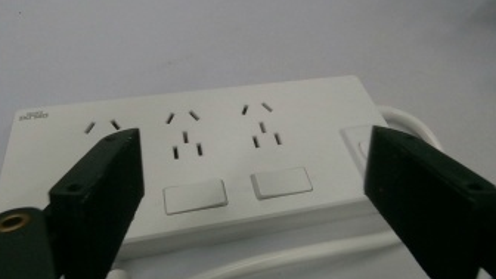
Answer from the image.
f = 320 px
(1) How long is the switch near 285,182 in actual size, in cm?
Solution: About 3 cm.
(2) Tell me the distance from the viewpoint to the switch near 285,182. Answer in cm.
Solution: About 16 cm.
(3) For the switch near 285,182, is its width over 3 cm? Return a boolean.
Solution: False
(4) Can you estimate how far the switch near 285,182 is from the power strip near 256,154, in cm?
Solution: About 2 cm.
